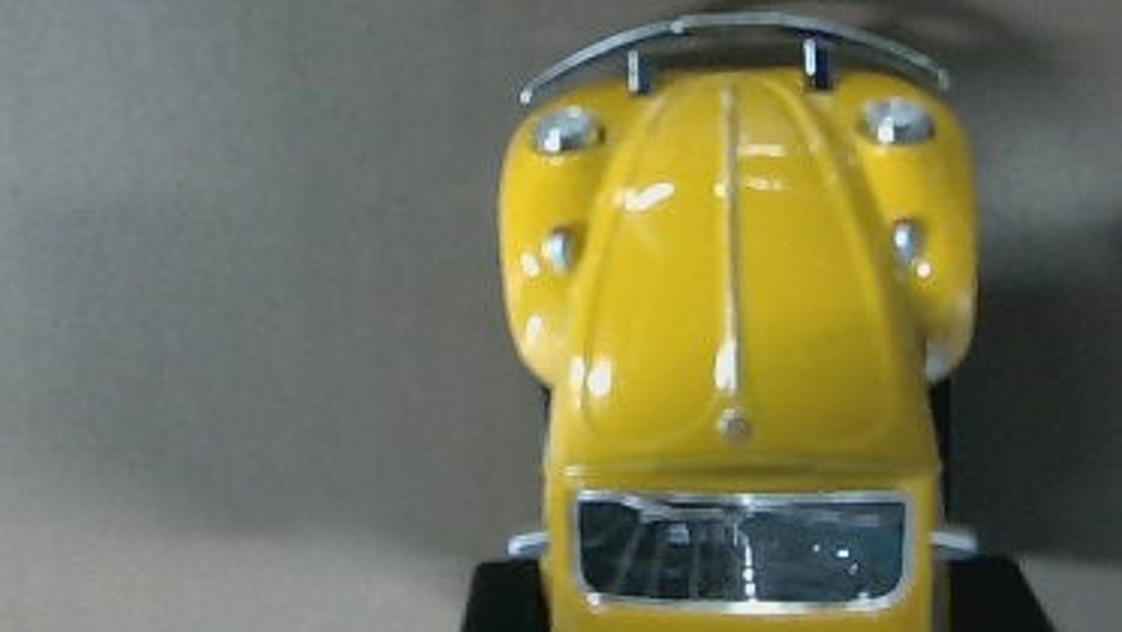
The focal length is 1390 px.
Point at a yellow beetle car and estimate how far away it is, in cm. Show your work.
Position in the image: (735, 191)
Endpoints: (548, 439), (933, 439)
Size in pixels = 933 - 548 = 385 px
Physical size: about 3.5 cm
Distance = focal length * physical size / size in pixels = 1390 * 3.5 / 385 = 12.6 cm
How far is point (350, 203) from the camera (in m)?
0.164
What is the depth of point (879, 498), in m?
0.126
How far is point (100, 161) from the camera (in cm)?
16.5
